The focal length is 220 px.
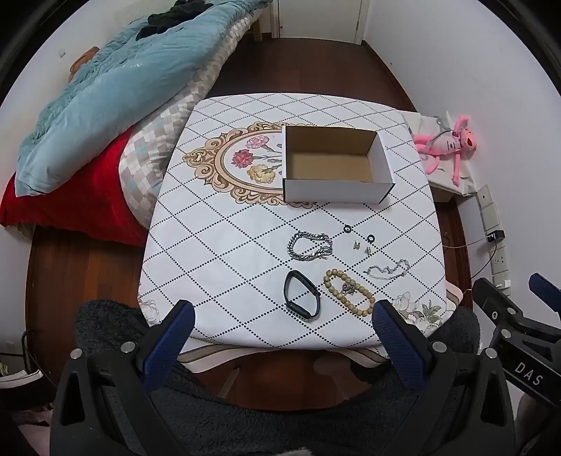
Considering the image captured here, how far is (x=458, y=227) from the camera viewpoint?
2.425ft

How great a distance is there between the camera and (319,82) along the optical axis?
1.160 m

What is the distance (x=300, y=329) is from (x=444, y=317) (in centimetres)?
27.3

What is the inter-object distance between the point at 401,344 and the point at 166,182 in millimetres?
452

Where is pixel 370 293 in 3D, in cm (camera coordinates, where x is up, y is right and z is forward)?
(-8.6, 13.7, 30.5)

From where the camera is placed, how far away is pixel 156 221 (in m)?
0.356

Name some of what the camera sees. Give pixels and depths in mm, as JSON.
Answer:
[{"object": "worktop", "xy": [224, 245], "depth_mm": 339}]

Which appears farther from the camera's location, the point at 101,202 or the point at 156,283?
the point at 101,202

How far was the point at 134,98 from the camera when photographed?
34.3cm

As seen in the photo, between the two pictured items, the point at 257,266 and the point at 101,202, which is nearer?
the point at 257,266

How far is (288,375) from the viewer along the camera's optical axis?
0.637 metres

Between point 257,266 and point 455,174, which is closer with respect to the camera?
point 257,266

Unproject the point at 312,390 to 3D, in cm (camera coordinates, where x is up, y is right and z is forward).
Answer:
(-54.0, 11.0, 61.5)

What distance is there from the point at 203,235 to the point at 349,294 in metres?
0.255

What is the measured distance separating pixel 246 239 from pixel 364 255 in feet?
0.637

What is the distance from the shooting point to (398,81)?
1049mm

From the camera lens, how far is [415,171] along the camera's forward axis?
1.264 ft

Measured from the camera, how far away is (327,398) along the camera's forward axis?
0.603m
